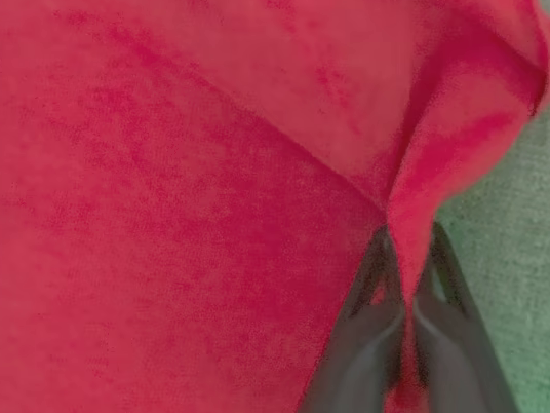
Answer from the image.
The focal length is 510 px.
distance from camera to point <522, 368>, in inches? Round it. Answer in JSON. -> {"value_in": 4}
the depth at point <496, 274>, in inches? Round it. Answer in JSON. -> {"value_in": 4}
Q: distance between point <177, 243> and point <546, 178>, in inches? Round it. Answer in JSON. -> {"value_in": 3}
How far into the scene is point <130, 226>, counting from the camera, in inches? Round it. Answer in JSON. -> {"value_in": 4}
Range to point <495, 241>, in inches? Round it. Answer in JSON. -> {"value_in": 4}
If I'm looking through this camera, how far away is point <546, 178>, in inches? Round it. Answer in JSON. -> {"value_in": 4}
If I'm looking through this camera, how far away is point <177, 243>, in inches? Round it. Answer in JSON. -> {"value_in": 4}
